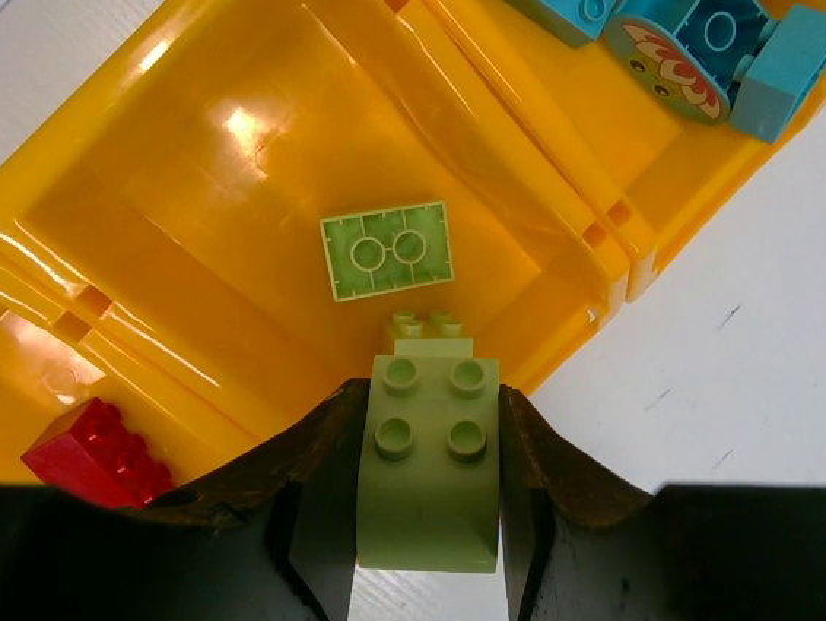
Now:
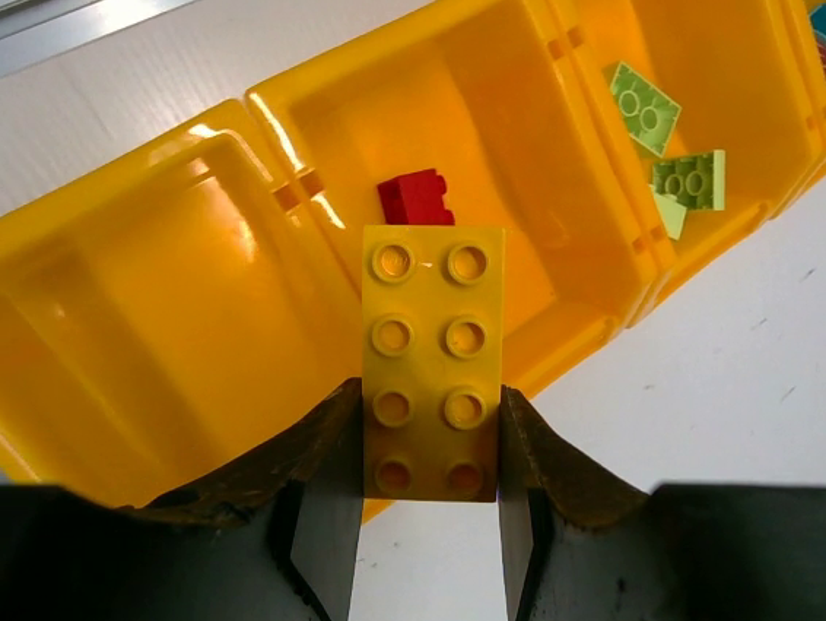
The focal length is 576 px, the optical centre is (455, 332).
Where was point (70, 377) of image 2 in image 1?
out of view
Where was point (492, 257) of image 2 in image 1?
moved
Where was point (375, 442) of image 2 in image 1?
moved
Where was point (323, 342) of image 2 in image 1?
hidden
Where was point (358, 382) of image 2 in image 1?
on the gripper
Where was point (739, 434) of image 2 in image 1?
hidden
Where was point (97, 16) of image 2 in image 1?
out of view
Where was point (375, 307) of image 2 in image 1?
moved
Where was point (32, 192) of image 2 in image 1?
out of view
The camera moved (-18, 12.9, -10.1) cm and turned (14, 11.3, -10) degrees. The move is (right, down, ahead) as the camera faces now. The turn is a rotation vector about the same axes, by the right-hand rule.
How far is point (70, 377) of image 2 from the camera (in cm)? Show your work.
Same point in image 1: out of view, so can't triangulate
Estimated depth: about 23.6 cm
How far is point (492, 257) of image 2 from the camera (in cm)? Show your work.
Same point in image 1: it moved, so can't triangulate
Estimated depth: about 12.7 cm
